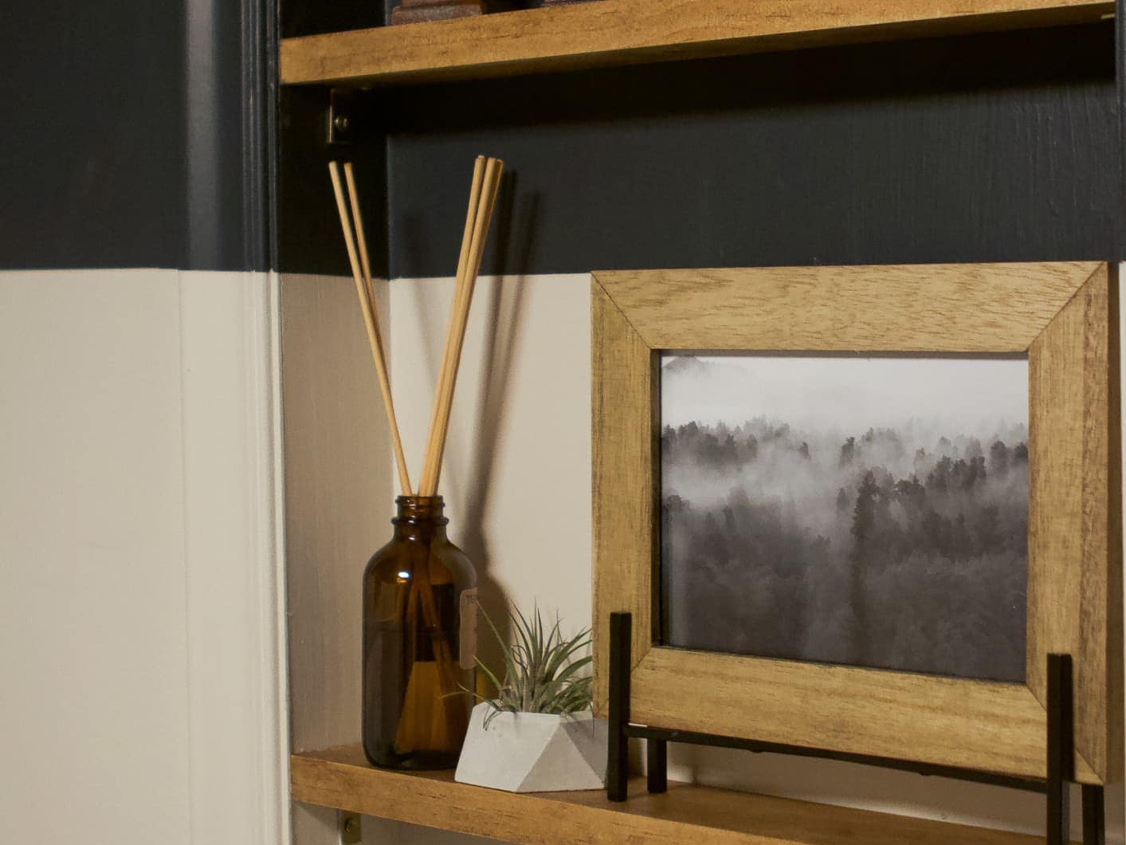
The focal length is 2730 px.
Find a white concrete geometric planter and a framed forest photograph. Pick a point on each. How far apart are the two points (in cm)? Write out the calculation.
White concrete geometric planter: pixel (533, 751), depth ~ 130.9 cm
Framed forest photograph: pixel (861, 504), depth ~ 123.7 cm
Gap across the image ~ 19.9 cm
Depth gap = 130.9 - 123.7 = 7.2 cm
Total distance = sqrt(gap across the image**2 + depth gap**2) = sqrt(19.9**2 + 7.2**2) = 21.2 cm
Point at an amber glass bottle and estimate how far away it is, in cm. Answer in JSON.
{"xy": [418, 641], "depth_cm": 137.4}
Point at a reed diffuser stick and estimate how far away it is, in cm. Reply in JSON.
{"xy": [461, 312], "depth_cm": 140.6}
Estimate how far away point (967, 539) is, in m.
1.211
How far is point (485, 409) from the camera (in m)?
1.458
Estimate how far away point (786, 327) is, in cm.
126.2
